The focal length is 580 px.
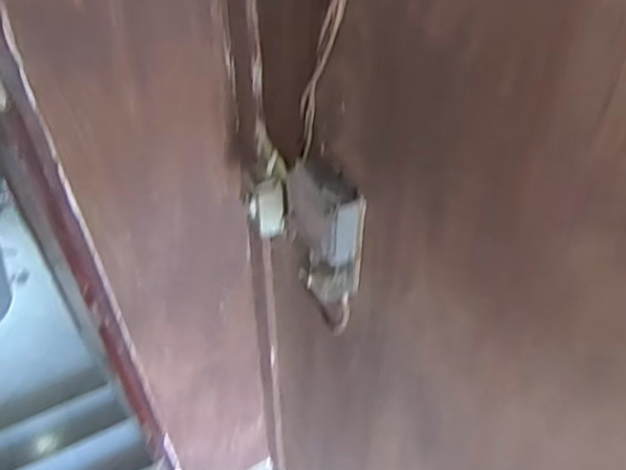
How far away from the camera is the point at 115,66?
1064 millimetres

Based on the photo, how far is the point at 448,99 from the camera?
58.4 cm

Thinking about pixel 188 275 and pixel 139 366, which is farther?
pixel 139 366

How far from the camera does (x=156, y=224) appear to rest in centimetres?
139.6

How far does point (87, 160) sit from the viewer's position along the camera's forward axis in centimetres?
119.1

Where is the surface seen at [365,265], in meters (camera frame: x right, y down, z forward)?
(0.086, 0.049, 0.934)

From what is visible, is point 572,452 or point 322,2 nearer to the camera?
point 572,452

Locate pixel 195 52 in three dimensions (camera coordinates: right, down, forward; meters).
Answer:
(-0.229, -0.355, 1.120)

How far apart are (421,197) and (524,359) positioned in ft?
0.722

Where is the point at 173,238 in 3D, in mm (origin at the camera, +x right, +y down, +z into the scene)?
(-349, 8, 1438)

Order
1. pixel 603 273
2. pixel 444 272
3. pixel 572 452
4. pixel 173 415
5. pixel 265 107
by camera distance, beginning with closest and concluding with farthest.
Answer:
1. pixel 603 273
2. pixel 572 452
3. pixel 444 272
4. pixel 265 107
5. pixel 173 415

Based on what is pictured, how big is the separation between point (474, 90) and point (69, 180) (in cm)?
94.8

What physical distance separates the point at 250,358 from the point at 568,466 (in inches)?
60.29

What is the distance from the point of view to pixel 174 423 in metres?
2.132

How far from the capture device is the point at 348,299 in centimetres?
101.2

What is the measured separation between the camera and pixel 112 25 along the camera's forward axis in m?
1.003

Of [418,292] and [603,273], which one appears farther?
[418,292]

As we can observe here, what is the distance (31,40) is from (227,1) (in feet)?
1.146

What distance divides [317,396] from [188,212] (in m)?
0.616

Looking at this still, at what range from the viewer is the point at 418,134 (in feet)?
2.164

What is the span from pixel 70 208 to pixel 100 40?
16.78 inches

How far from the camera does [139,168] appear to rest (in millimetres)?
1271

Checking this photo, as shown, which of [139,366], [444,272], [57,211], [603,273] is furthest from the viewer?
[139,366]
